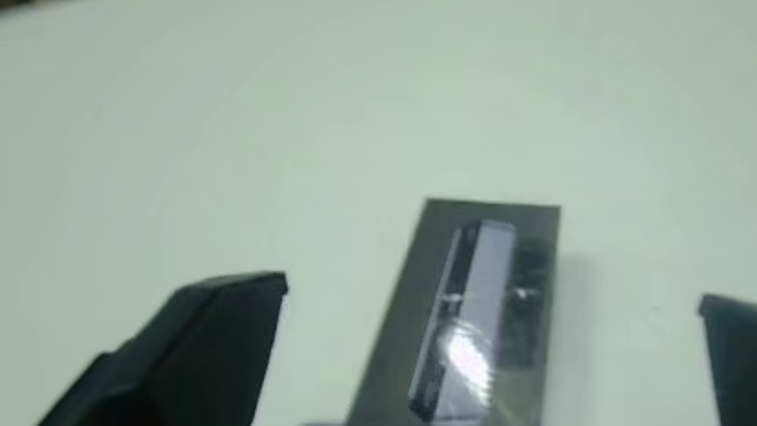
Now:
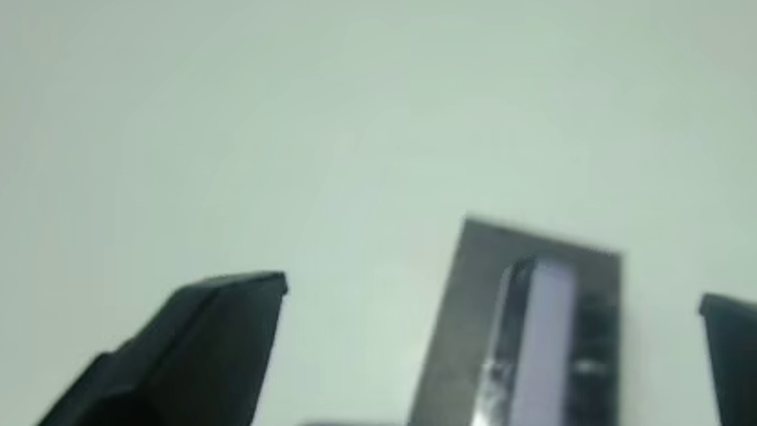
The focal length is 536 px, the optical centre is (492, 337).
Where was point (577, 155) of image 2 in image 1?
[495, 142]
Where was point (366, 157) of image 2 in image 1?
[314, 180]
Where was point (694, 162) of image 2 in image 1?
[603, 127]
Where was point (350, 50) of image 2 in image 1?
[300, 102]
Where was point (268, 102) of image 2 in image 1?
[235, 155]
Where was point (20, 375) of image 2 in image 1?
[58, 378]
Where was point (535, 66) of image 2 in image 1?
[459, 80]
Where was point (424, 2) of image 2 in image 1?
[362, 51]
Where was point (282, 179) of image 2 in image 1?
[247, 209]
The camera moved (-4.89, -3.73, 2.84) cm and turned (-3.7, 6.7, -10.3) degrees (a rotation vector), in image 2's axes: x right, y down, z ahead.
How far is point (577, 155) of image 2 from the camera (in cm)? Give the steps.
Same point in image 1: (495, 142)
Lens distortion: small
Corrected for the turn = (495, 142) rotated by (3.7, -6.7, 10.3) degrees = (471, 100)
Disparity in x = 471 − 577 = -106 px
Pixels from centre = 471 − 492 = -21 px
Depth = (focal length × move right − pixels from centre × move ahead) ÷ disparity = (536 × (-4.89) − (-21) × 2.84) ÷ (-106) = (-2621.04 − (-59.64)) ÷ (-106) = -2561.4 ÷ (-106) = 24.2 cm
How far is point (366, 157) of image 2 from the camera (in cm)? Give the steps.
Same point in image 1: (314, 180)
Lens distortion: small
Corrected for the turn = (314, 180) rotated by (3.7, -6.7, 10.3) degrees = (273, 96)
Disparity in x = 273 − 366 = -93 px
Pixels from centre = 273 − 492 = -219 px
Depth = (focal length × move right − pixels from centre × move ahead) ÷ disparity = (536 × (-4.89) − (-219) × 2.84) ÷ (-93) = (-2621.04 − (-621.96)) ÷ (-93) = -1999.08 ÷ (-93) = 21.5 cm
